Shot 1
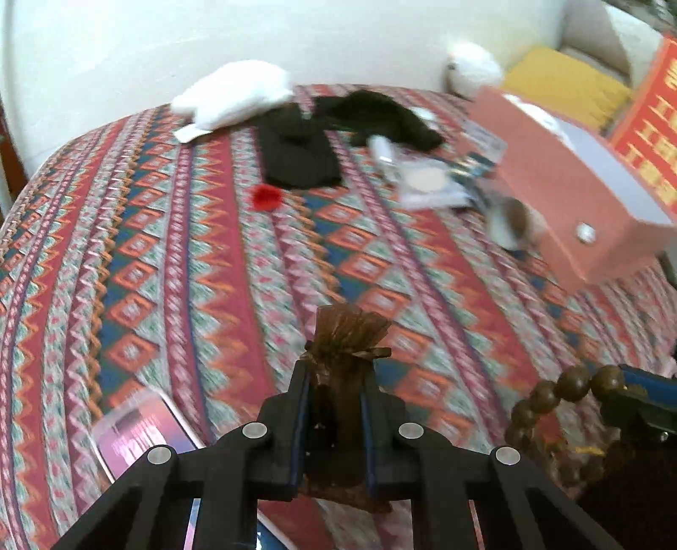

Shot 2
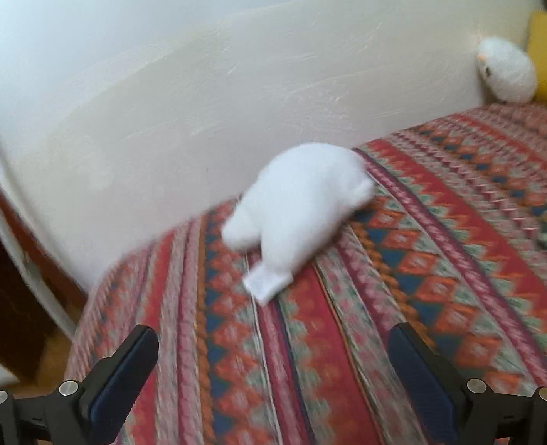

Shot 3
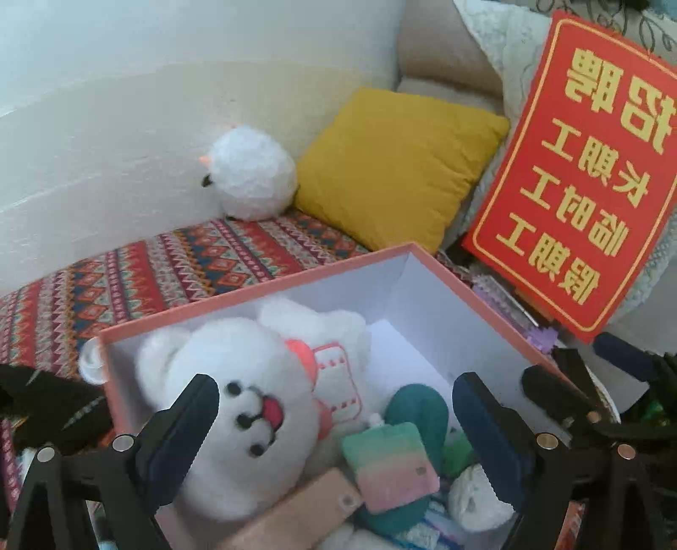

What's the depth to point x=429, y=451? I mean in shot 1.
2.5 inches
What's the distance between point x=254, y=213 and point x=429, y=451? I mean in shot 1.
9.2 inches
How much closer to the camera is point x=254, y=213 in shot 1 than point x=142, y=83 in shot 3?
3.5 inches
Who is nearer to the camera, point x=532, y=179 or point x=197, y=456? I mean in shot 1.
point x=197, y=456
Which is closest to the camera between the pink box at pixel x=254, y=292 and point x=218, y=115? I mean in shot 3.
the pink box at pixel x=254, y=292
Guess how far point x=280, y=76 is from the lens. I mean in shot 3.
19.5 inches
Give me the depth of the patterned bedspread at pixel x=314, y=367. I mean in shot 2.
8.5 inches
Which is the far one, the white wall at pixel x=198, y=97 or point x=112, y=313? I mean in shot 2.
the white wall at pixel x=198, y=97
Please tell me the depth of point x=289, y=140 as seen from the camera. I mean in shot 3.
24.0 inches
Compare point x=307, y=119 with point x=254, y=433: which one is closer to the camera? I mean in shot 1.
point x=254, y=433
